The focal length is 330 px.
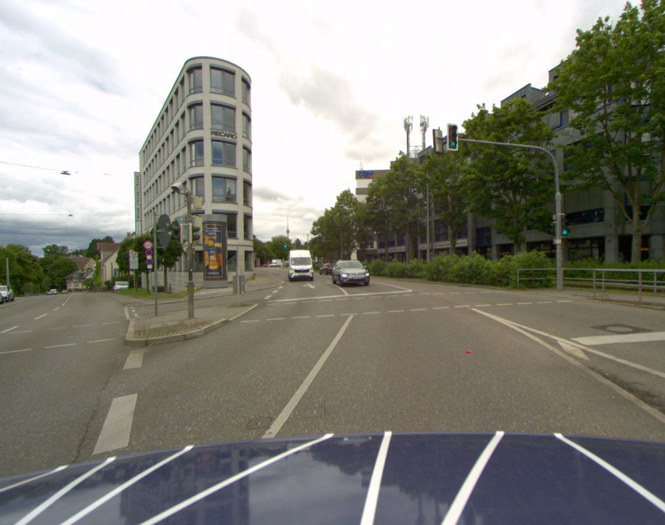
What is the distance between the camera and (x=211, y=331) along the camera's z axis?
8.93 meters

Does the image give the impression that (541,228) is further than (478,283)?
Yes

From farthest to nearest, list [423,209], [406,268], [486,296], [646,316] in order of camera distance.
[423,209]
[406,268]
[486,296]
[646,316]

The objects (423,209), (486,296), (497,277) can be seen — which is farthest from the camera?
(423,209)

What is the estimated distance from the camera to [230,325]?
10.1 m

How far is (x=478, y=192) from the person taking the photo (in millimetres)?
28914

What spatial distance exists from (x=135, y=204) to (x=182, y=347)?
61734 millimetres

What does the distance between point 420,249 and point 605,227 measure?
25652 mm

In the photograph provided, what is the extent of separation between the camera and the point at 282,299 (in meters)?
16.7

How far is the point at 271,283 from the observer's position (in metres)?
26.9

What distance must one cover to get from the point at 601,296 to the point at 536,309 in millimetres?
4670

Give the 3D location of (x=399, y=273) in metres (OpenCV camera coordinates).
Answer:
(6.17, 0.96, 28.73)

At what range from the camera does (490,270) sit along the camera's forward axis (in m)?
16.2

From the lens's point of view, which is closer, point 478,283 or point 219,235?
point 478,283

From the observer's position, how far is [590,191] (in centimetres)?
2070

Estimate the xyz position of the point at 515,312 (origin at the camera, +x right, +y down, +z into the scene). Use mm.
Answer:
(5251, 1434, 8685)

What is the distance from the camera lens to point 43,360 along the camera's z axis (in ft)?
26.1

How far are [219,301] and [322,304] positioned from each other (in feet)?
23.3

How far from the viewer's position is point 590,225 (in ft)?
68.0

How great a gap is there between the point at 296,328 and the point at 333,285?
1372cm

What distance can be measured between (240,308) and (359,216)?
40.8 metres

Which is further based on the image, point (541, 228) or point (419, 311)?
point (541, 228)

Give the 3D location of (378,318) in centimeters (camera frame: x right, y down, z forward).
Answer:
(141, 162, 946)
